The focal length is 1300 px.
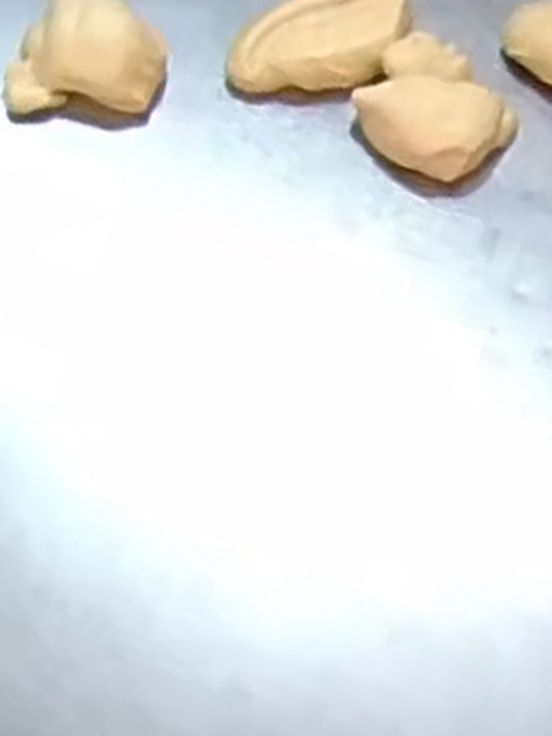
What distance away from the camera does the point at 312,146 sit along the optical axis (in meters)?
0.579

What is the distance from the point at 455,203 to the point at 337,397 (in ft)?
0.342

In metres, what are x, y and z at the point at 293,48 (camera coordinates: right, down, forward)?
(0.007, -0.144, 0.575)

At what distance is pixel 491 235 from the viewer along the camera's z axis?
0.565 meters

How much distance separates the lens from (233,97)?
587mm

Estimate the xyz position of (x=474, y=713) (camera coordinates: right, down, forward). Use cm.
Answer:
(7.4, 12.6, 50.4)

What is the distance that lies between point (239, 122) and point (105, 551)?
19.7 cm

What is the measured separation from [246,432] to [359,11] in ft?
0.641

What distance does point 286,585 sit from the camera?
51.7cm

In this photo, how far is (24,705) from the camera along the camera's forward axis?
495 mm

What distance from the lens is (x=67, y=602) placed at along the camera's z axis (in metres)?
0.508

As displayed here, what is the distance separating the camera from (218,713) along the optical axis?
0.498 meters

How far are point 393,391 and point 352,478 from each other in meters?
0.040

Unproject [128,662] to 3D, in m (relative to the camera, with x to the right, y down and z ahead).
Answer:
(-0.053, 0.105, 0.502)

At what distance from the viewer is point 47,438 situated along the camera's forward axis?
52.7cm

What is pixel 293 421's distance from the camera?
54.1cm
